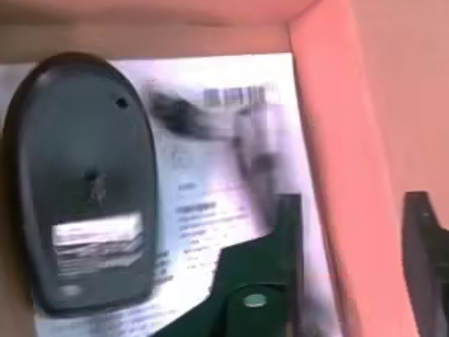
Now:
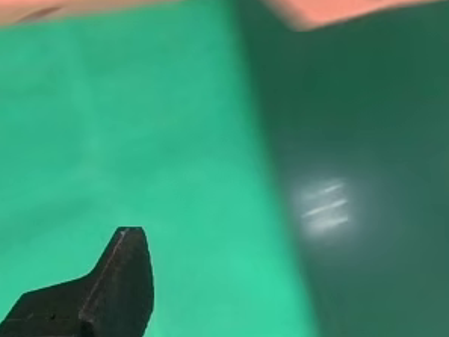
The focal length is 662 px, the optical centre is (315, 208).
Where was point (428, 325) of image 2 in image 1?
out of view
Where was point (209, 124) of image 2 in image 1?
out of view
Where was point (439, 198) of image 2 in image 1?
out of view
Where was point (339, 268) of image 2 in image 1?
out of view
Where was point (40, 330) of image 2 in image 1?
on the gripper
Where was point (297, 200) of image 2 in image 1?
out of view
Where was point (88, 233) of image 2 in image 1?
out of view
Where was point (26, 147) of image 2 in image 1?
out of view
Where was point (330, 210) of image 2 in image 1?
out of view
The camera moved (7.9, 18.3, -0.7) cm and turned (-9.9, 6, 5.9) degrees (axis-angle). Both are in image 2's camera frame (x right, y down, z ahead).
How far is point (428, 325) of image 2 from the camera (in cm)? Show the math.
In image 1: out of view, so can't triangulate
Depth ≈ 47.5 cm
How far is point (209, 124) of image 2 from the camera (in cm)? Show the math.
In image 1: out of view, so can't triangulate
Depth ≈ 38.3 cm
